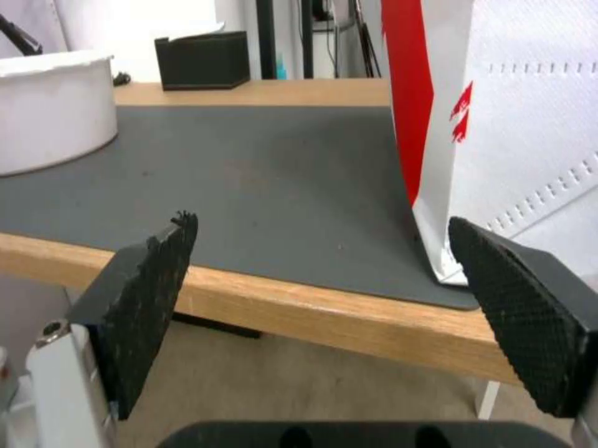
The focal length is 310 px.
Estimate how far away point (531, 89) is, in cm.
17.8
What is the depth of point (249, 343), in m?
1.238
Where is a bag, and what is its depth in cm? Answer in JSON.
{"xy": [495, 76], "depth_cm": 18.0}
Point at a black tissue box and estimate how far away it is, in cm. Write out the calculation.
Pixel: (208, 61)
Endpoints: (159, 66), (248, 58)
Span in pixels = sqrt((248 - 159)^2 + (66 - 58)^2) = 89 px
Actual span: about 22.9 cm
Distance = focal length * actual span / span in pixels = 310 * 22.9 / 89 = 79.8 cm
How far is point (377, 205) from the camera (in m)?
0.293
